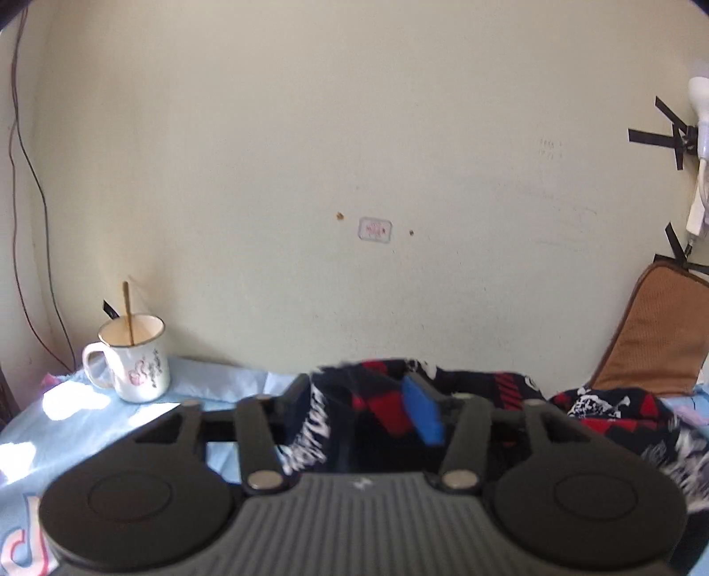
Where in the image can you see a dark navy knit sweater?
[376, 412]

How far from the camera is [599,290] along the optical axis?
35.6cm

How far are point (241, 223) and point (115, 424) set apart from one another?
28.0 cm

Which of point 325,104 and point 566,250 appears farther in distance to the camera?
point 566,250

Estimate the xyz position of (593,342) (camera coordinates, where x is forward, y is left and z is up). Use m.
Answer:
(0.386, -0.329, -0.051)

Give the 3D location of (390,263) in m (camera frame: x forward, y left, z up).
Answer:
(0.361, -0.031, 0.047)

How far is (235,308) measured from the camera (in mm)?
390

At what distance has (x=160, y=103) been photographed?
0.941 ft

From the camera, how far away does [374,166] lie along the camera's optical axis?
0.321m

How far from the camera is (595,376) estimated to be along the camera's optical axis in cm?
40.1

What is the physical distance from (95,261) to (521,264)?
0.577 m

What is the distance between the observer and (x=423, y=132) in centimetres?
30.4

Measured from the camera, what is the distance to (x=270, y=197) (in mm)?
337

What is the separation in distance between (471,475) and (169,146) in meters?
0.420

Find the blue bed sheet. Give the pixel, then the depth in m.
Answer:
(212,390), 0.376 m

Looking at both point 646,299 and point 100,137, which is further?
point 646,299

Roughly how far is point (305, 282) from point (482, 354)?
0.238 m

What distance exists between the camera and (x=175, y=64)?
0.267 metres

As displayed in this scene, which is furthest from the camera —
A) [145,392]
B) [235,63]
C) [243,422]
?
[145,392]

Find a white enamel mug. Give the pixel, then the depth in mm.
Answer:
(133, 363), 310 mm
